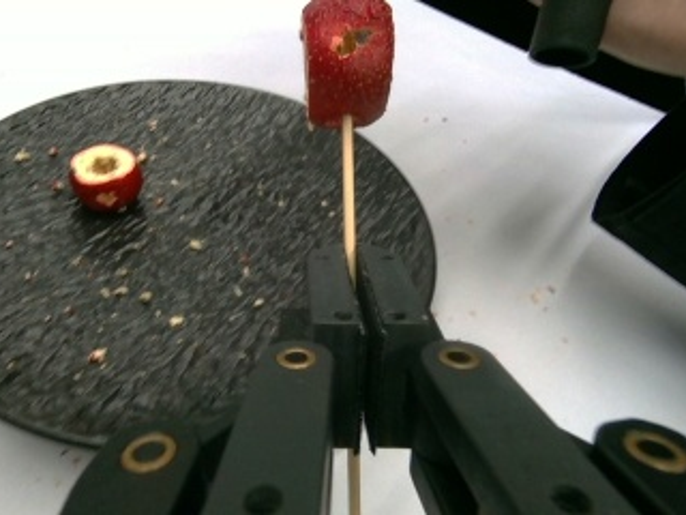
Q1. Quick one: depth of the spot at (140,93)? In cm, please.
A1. I'd say 24.4 cm.

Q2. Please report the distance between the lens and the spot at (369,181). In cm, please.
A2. I'd say 23.7 cm.

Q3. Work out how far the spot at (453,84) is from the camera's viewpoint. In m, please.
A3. Close to 0.379 m.

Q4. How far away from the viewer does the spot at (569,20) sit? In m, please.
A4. Depth: 0.173 m.

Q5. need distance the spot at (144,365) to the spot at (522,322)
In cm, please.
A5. I'd say 16.3 cm.

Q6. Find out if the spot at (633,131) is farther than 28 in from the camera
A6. No

